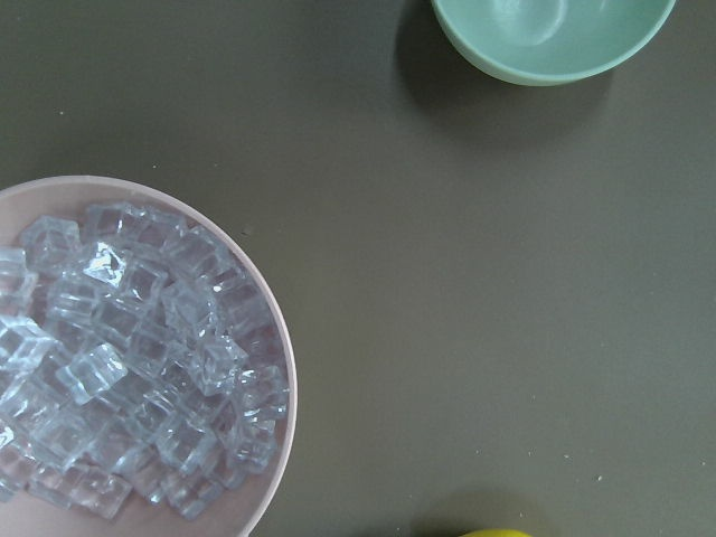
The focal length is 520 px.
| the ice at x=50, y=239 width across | 2.7 centimetres. |
